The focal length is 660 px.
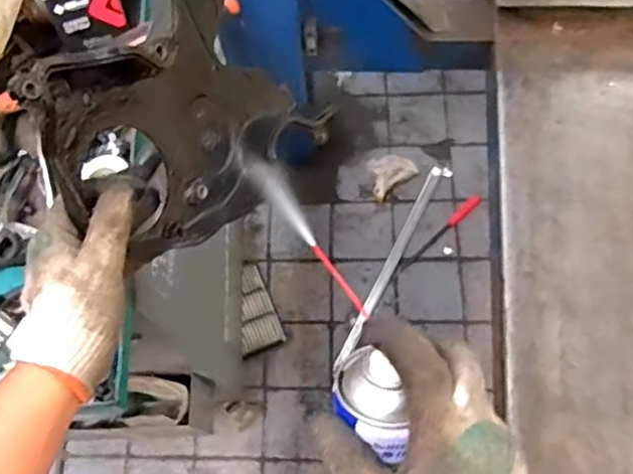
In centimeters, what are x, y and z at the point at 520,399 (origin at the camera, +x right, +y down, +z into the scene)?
(31.3, 24.9, 103.5)

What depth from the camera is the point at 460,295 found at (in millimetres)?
1557

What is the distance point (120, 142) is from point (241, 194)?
213 millimetres

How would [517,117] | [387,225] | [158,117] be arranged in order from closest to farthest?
[158,117]
[517,117]
[387,225]

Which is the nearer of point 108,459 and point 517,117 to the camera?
point 517,117

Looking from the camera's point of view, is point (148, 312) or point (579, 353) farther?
point (579, 353)

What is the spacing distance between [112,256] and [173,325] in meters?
0.84

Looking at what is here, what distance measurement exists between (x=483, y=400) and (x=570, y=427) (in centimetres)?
76.7

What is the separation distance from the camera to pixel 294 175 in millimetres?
1659

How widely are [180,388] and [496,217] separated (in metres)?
0.62

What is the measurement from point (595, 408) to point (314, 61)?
802 millimetres

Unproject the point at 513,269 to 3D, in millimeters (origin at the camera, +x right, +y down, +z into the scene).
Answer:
(325, 53, 1110)

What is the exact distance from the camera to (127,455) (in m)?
1.48

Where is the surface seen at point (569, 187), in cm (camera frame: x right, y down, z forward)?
(44.6, -8.7, 119.6)

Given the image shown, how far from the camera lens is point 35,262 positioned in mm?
444

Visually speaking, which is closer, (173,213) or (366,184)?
(173,213)

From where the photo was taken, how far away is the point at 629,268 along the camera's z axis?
1075 millimetres

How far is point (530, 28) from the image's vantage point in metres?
1.30

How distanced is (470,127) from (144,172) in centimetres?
132.4

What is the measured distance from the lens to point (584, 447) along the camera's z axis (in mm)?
1028

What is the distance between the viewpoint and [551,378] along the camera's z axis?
107.3cm

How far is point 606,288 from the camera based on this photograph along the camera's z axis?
3.554ft

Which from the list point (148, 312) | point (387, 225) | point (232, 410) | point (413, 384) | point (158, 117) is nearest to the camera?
point (413, 384)
